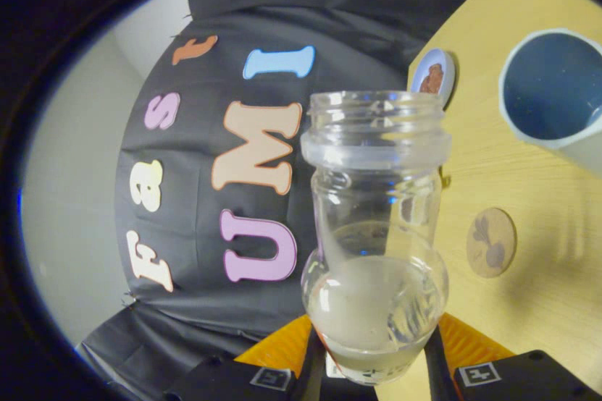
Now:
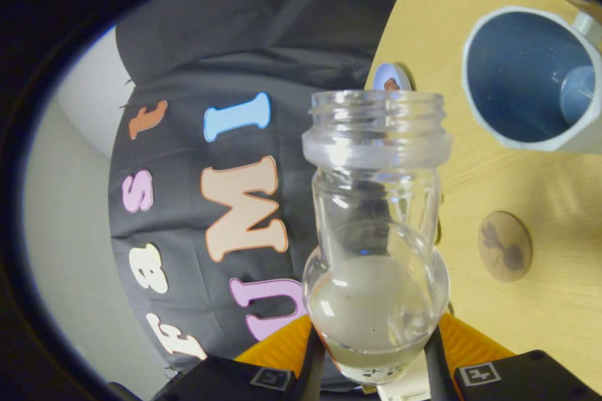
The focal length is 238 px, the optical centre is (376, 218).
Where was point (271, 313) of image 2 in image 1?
[251, 252]
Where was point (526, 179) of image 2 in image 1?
[531, 186]
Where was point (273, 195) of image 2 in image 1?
[290, 140]
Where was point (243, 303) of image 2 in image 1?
[227, 237]
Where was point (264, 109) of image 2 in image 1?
[308, 61]
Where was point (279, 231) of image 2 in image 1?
[285, 175]
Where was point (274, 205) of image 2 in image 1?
[288, 148]
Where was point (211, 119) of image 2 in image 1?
[253, 60]
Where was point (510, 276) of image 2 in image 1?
[487, 271]
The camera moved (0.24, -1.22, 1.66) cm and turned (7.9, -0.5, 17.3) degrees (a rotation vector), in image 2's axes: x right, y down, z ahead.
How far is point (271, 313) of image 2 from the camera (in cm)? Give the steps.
In image 1: (251, 252)
Lens distortion: too large to triangulate
Estimated depth ≈ 75.3 cm
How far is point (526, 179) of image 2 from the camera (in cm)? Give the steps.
In image 1: (531, 186)
Lens distortion: too large to triangulate
Estimated depth ≈ 19.1 cm
